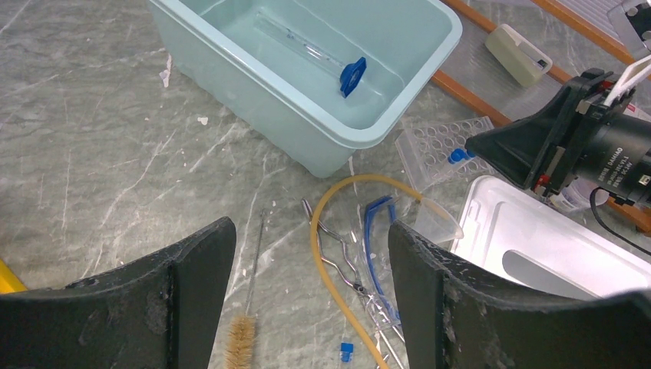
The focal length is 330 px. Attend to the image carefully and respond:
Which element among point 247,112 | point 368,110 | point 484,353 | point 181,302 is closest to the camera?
point 484,353

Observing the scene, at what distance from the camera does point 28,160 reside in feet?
1.127

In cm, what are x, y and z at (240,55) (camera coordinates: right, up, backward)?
(-6.9, 10.7, -27.1)

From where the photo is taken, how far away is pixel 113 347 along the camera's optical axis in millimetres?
64

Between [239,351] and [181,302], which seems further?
[239,351]

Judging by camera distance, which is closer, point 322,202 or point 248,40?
point 322,202

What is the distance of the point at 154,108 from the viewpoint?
1.295ft

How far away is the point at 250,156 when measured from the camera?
397mm

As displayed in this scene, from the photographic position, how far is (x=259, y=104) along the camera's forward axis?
0.329 m

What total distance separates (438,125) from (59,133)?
47.0 cm

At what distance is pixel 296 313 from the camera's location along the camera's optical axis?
343 millimetres

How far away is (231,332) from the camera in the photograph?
31.1cm

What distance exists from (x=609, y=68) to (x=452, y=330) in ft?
2.493

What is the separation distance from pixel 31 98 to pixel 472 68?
59.8cm

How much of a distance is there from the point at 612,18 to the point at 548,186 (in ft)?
0.419

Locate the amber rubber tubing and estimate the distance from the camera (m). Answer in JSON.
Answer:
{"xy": [361, 179], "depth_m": 0.410}

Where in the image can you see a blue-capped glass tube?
(352, 75)

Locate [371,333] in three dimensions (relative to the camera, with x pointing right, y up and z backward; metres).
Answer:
(0.050, -0.156, -0.351)

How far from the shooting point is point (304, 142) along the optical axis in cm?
33.0
